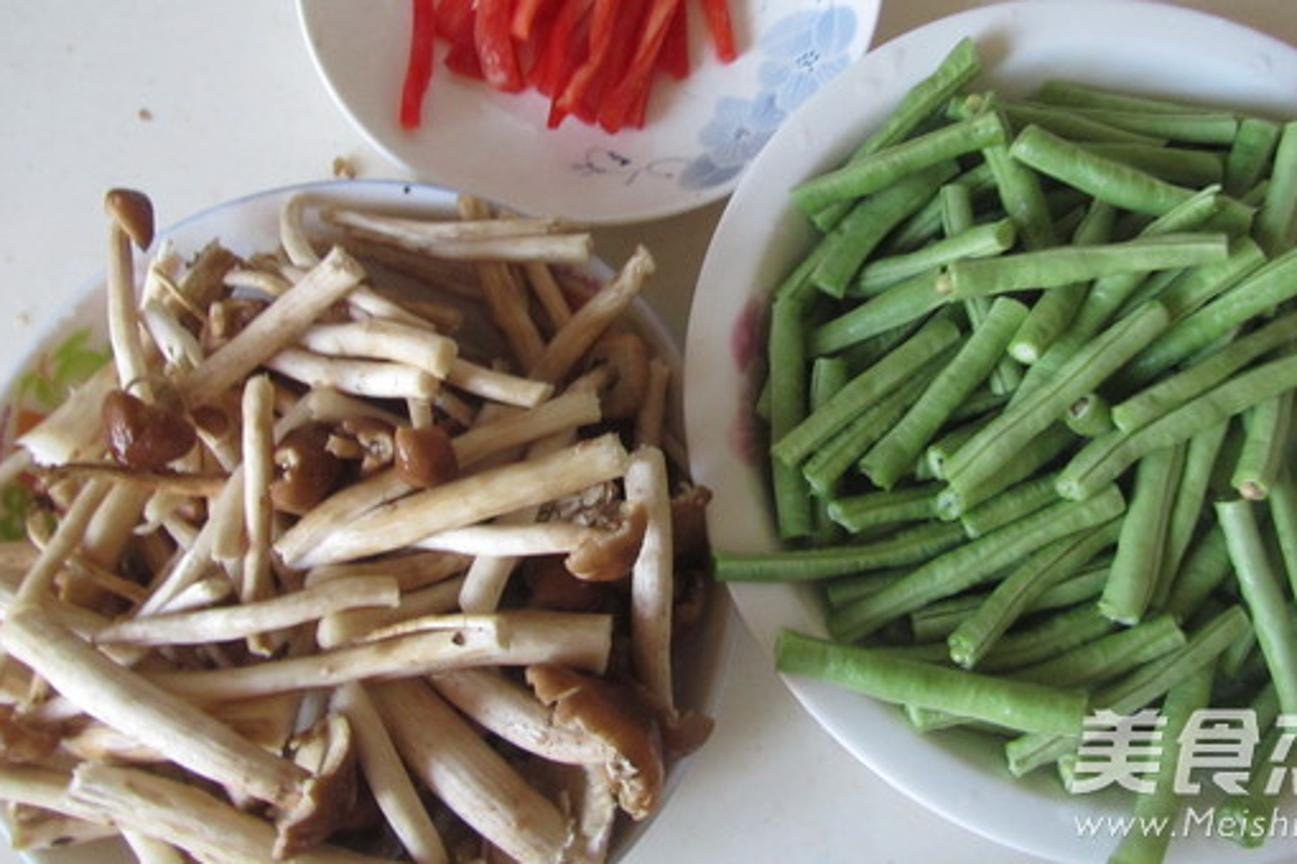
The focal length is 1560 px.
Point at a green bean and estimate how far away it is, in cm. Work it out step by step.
Location: (933, 684)
Edges: (775, 651), (1081, 717)
Size in the image = sqrt((1081 - 775)^2 + (717 - 651)^2) = 313 px
Physical size: about 5.1 cm
Depth = focal length * physical size / size in the image = 1560 * 5.1 / 313 = 25.4 cm
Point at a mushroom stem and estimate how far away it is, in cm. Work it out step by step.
Location: (408, 656)
Edges: (143, 676), (607, 630)
Size in the image = sqrt((607 - 143)^2 + (676 - 630)^2) = 466 px
Physical size: about 7.3 cm
Depth = focal length * physical size / size in the image = 1560 * 7.3 / 466 = 24.4 cm
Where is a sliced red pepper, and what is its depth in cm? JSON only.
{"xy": [607, 1], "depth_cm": 31.9}
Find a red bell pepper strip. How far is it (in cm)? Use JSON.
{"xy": [666, 3], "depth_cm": 32.2}
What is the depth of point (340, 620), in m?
0.242
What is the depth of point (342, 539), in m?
0.249
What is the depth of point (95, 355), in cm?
28.4
